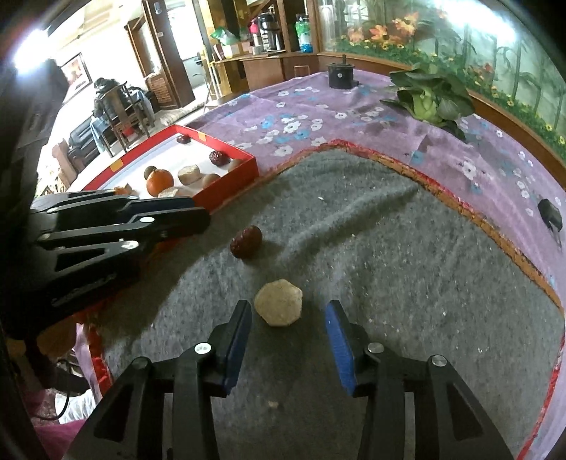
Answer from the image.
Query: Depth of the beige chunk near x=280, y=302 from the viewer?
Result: 13.3 cm.
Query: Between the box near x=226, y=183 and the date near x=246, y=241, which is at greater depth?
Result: Farther: the box
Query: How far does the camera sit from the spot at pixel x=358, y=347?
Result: Somewhere near 7.6 cm.
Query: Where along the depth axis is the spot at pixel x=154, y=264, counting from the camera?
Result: Close to 17.2 cm.
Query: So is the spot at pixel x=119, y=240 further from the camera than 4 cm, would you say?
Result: Yes.
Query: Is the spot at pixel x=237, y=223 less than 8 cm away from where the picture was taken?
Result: No.
